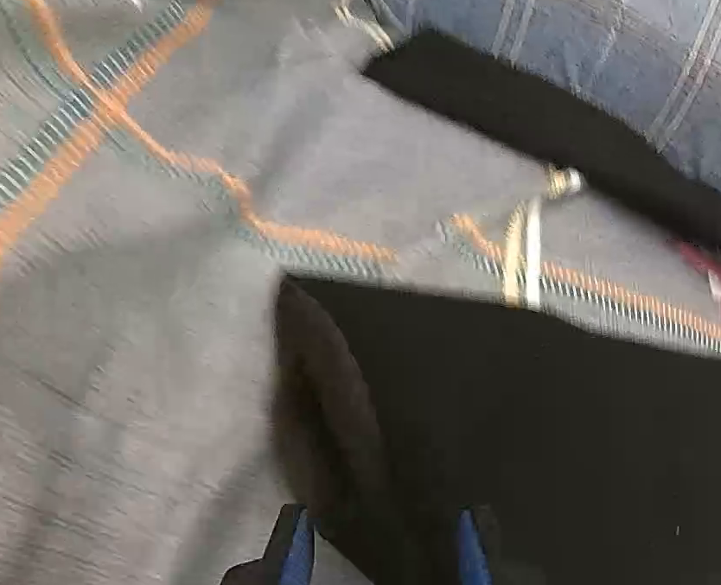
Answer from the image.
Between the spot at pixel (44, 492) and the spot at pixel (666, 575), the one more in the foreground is the spot at pixel (44, 492).
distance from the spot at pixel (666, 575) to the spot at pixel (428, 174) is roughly 0.211 meters
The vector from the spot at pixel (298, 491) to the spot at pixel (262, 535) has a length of 0.018 meters.
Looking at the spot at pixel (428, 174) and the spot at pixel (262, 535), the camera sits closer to the spot at pixel (262, 535).
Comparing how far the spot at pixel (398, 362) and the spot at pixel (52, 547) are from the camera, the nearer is the spot at pixel (52, 547).
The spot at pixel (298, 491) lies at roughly 0.151 meters from the camera.
